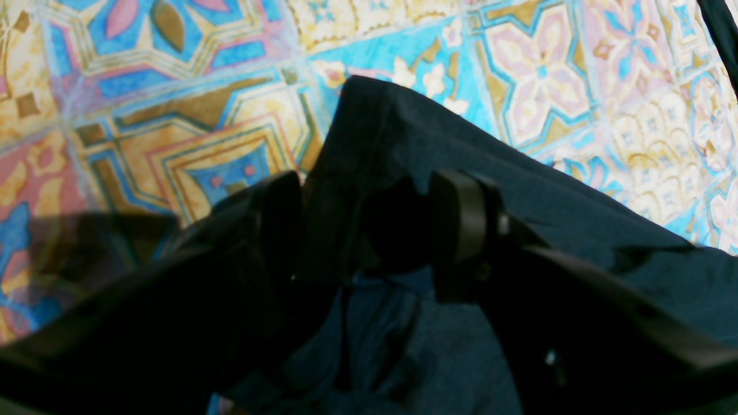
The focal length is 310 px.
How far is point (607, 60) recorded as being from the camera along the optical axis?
0.667 ft

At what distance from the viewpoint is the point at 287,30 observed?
0.441 feet

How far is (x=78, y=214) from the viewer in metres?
0.11

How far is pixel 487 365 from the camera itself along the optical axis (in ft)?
0.47

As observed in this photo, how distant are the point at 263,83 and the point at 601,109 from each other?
20.6 centimetres

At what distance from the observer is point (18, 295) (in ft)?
0.34

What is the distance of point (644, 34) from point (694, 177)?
11.4cm

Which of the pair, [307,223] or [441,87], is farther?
[441,87]

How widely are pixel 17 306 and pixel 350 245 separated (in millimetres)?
115

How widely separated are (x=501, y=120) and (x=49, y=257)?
0.675 feet

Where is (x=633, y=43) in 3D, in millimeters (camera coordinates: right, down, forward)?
(178, -115, 213)

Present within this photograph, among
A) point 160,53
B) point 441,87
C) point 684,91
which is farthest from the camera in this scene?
point 684,91

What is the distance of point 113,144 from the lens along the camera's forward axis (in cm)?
11.3

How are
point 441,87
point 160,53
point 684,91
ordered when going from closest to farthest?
1. point 160,53
2. point 441,87
3. point 684,91

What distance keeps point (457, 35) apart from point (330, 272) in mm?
138

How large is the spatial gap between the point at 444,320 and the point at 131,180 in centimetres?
13.5

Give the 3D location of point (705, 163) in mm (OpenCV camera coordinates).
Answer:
(259, -37, 241)

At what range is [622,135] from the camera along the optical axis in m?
0.21

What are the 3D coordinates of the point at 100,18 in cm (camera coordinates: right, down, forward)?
(-9.9, -7.0, 11.1)

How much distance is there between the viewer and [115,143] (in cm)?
11.3

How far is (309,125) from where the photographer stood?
0.14 metres

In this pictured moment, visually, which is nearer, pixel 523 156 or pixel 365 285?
pixel 365 285

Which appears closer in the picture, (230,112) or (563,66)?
(230,112)
